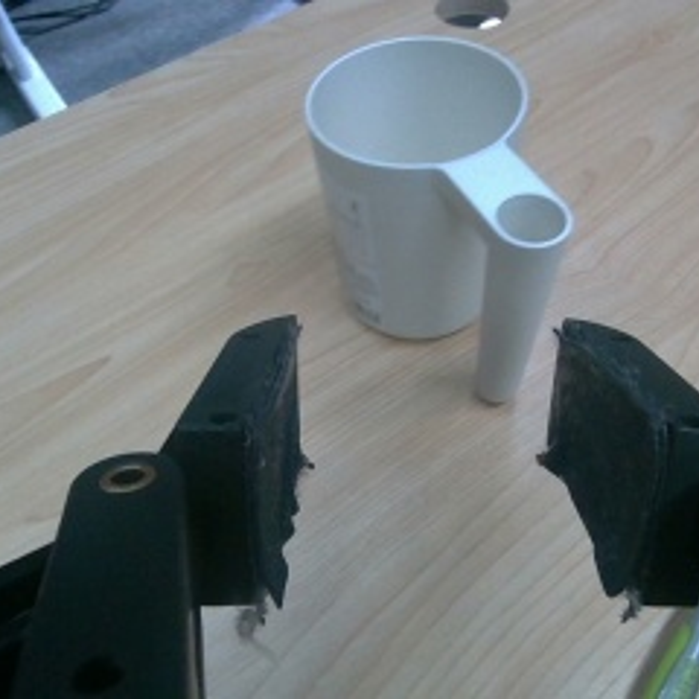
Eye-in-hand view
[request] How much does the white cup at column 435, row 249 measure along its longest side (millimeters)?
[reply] around 140 millimeters
